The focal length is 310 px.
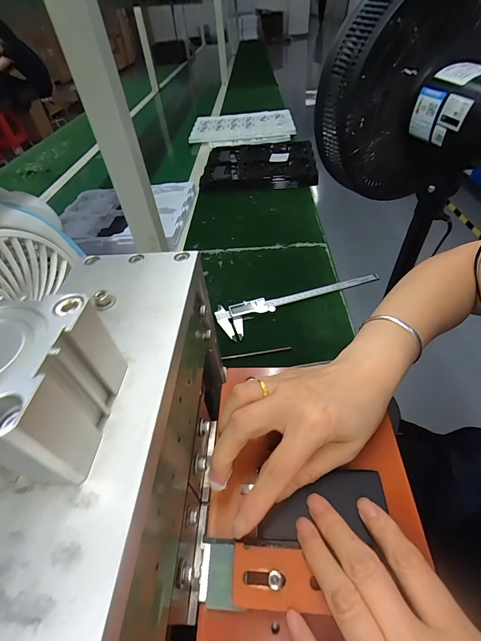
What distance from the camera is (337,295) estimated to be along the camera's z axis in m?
0.515

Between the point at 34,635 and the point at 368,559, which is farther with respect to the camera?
the point at 368,559

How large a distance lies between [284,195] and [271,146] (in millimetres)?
321

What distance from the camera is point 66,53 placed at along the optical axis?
0.333 meters

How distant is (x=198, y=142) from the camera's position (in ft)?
3.520

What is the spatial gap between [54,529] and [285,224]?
2.265ft

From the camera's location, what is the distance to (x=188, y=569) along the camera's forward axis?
0.541 feet

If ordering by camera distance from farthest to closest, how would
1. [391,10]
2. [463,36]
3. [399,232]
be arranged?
[399,232] → [463,36] → [391,10]

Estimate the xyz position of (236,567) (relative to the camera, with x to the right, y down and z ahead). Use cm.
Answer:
(-0.3, 14.5, 18.0)

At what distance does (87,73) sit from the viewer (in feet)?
1.122

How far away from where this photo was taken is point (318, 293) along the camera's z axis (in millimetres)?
516

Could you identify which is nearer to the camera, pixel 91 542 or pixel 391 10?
pixel 91 542

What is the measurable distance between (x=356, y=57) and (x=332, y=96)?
0.053 metres

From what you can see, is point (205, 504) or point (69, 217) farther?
point (69, 217)

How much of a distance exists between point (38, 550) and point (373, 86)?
665 mm

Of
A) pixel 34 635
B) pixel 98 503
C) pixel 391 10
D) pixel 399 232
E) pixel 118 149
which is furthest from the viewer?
pixel 399 232

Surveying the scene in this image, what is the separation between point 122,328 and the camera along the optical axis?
15.6cm

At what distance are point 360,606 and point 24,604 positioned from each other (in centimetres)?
14.5

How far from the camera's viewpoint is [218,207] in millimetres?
751

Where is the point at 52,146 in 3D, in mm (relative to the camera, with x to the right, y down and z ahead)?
(-713, -662, 1168)

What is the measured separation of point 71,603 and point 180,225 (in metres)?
0.656

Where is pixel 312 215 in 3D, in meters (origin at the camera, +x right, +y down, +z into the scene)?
(0.163, -0.238, 0.699)

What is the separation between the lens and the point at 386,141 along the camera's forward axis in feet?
1.700
